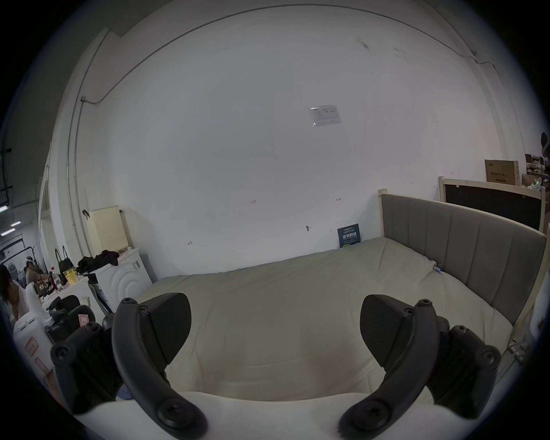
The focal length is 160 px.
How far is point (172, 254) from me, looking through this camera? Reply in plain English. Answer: Maybe 51.5 inches.
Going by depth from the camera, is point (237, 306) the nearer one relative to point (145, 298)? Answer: yep
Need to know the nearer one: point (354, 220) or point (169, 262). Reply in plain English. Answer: Point (354, 220) sits closer.
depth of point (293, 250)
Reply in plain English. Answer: Close to 48.2 inches.
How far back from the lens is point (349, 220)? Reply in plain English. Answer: About 45.4 inches.
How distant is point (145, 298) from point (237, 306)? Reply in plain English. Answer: It's about 32.3 inches.
